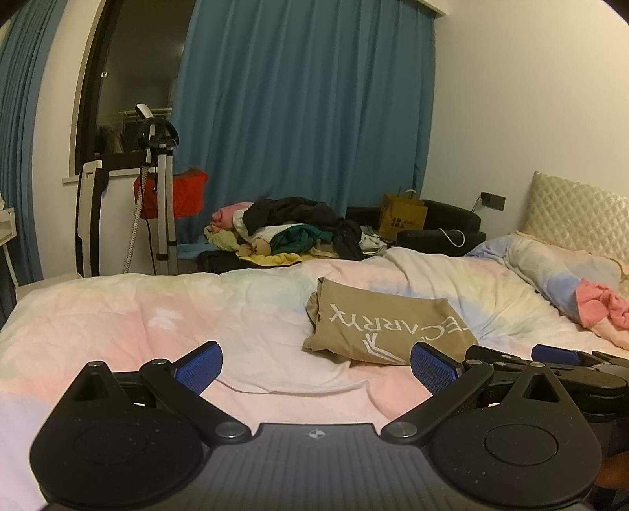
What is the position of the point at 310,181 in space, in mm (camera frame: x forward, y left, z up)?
(1745, 57, 552)

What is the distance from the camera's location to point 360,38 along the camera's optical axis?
1.466 m

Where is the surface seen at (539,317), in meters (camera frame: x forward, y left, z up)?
(0.647, -0.626, -0.133)

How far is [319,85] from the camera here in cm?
154.1

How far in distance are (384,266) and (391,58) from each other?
1729 millimetres

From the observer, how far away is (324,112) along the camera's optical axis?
5.286 ft

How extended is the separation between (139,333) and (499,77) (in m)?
2.179

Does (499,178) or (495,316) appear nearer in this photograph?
(495,316)

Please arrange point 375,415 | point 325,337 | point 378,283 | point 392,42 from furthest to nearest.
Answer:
point 392,42, point 378,283, point 325,337, point 375,415

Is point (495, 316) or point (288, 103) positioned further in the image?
point (288, 103)

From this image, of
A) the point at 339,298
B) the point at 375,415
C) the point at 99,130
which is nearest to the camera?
the point at 375,415

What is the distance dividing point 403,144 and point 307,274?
162.6 centimetres

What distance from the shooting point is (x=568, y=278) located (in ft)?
2.356

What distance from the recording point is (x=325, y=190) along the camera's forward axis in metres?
1.796

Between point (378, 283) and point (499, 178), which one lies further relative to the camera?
point (499, 178)

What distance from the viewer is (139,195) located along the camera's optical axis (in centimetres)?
105.6

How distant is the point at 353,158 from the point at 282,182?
48.6 cm

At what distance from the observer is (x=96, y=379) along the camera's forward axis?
7.1cm

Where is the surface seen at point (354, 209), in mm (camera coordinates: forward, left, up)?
(1907, -229, 406)

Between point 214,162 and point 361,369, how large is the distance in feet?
4.775

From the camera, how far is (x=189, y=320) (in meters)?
0.481

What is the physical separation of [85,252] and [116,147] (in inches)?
29.29

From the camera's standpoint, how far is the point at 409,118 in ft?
6.043
